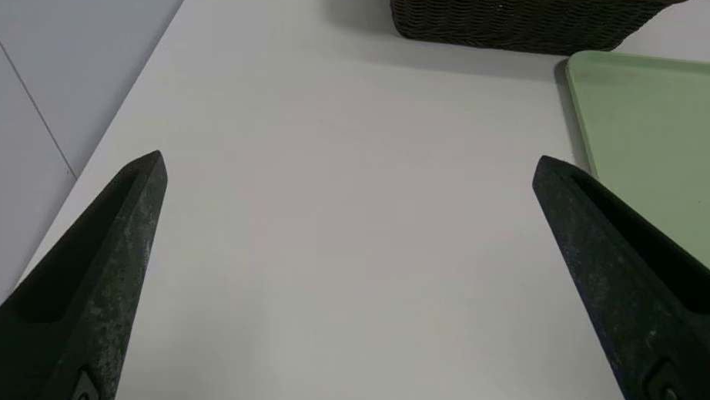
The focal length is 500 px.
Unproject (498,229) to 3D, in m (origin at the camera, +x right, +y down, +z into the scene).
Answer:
(0.110, 0.022, 0.394)

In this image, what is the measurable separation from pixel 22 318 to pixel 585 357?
342 mm

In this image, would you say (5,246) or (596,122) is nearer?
(5,246)

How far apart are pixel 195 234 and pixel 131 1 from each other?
24.4cm

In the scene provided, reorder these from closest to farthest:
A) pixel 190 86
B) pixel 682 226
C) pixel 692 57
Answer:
1. pixel 682 226
2. pixel 190 86
3. pixel 692 57

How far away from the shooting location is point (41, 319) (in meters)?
0.07

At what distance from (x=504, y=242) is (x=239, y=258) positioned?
0.20 metres

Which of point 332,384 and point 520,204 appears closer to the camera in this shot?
point 332,384

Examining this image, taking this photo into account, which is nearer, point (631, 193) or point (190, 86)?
point (631, 193)

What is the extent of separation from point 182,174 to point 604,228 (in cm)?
35.8

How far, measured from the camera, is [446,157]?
17.20 inches

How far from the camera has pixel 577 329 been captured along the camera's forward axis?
348 millimetres

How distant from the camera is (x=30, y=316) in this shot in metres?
0.07

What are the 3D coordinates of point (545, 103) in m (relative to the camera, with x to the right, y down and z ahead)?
(0.182, -0.093, 0.490)

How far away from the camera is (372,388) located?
31.2 centimetres

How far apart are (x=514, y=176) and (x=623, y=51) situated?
244 mm

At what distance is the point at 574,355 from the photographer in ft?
1.11

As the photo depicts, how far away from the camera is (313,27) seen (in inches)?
21.29

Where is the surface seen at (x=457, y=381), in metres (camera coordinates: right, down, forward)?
(0.063, 0.114, 0.319)

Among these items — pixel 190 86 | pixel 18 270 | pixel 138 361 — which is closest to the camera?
pixel 138 361

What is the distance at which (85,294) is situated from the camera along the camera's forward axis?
0.247ft

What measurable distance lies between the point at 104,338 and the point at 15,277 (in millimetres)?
333

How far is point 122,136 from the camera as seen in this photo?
0.42 metres
